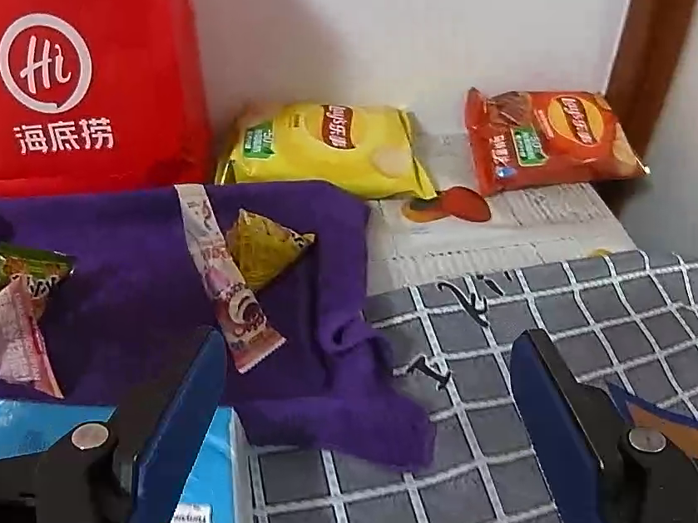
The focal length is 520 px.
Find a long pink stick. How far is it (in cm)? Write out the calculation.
Pixel: (225, 277)
Opposite edges: (180, 207), (263, 359)
Size in the image = sqrt((263 - 180)**2 + (359 - 207)**2) = 173 px
Physical size ~ 11.0 cm
Distance = focal length * physical size / size in the image = 520 * 11.0 / 173 = 33.1 cm
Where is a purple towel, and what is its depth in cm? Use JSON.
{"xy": [126, 270], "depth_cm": 36.6}
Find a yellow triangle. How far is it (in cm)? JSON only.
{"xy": [266, 249], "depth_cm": 35.0}
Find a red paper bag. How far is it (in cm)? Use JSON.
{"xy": [67, 45], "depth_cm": 31.3}
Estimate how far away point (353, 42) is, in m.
0.477
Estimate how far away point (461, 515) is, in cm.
24.1
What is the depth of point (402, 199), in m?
0.464
